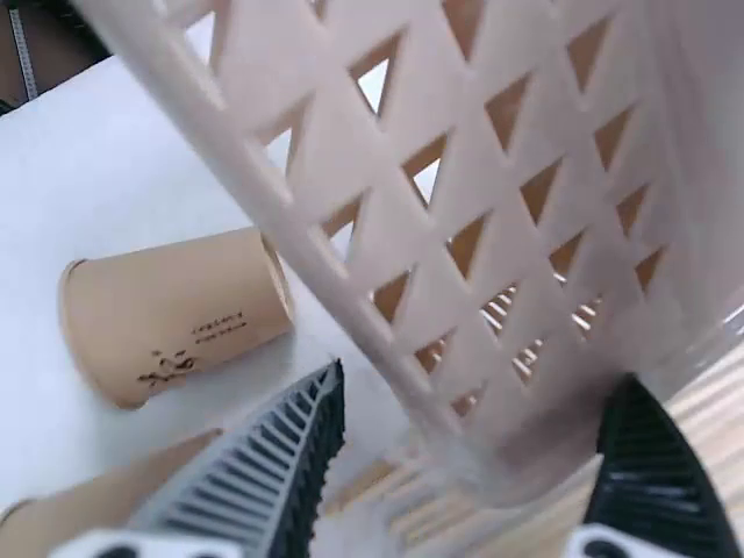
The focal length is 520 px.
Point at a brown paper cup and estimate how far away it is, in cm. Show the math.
Location: (174, 315)
Opposite edges: (162, 245), (187, 374)
Size in pixels = √((187 − 162)² + (374 − 245)²) = 131 px
True size ≈ 6.2 cm
Depth = focal length × true size ÷ size in pixels = 520 × 6.2 ÷ 131 = 24.6 cm
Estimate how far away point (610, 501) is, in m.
0.085
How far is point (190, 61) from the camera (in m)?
0.071
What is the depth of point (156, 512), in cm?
8.1
